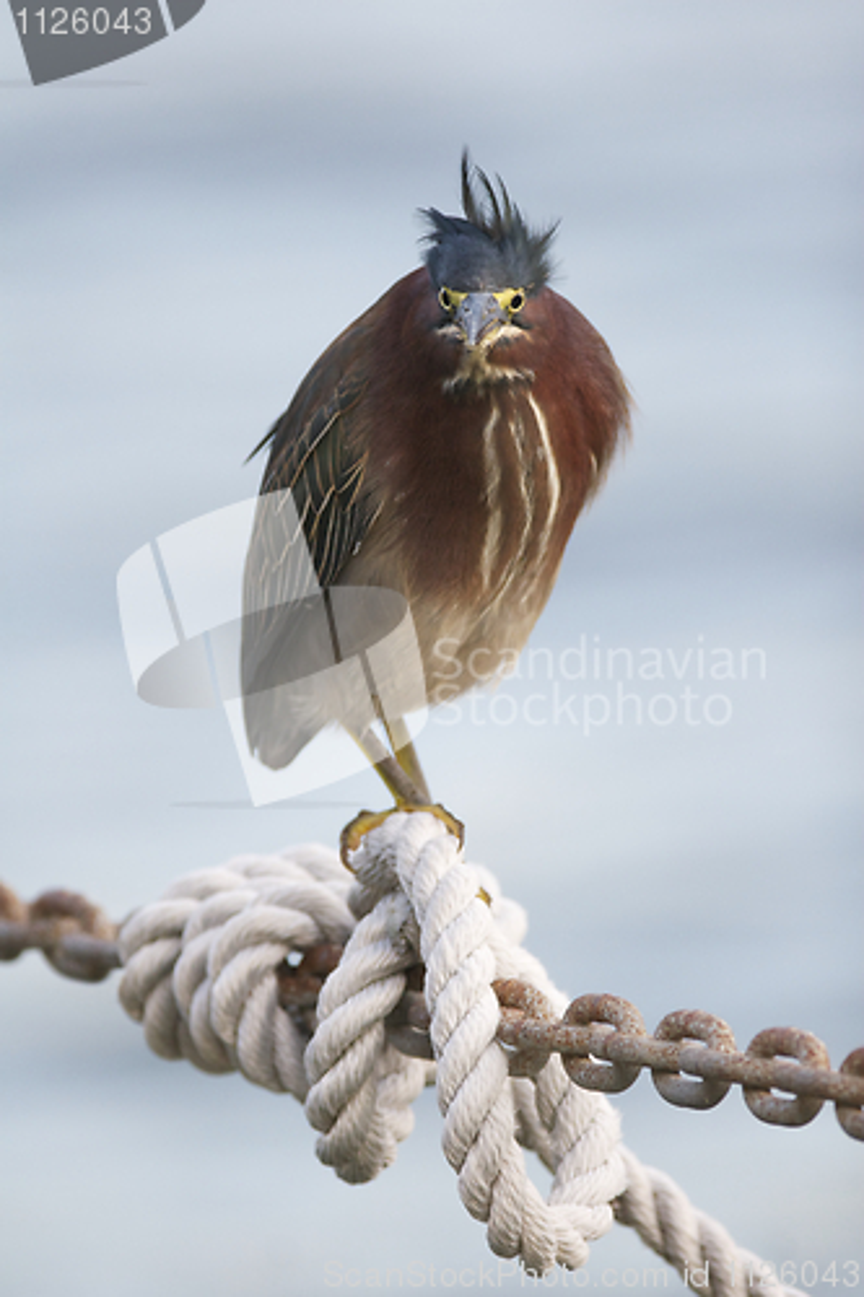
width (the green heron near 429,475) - 0.130 meters
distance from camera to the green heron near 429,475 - 0.793 meters
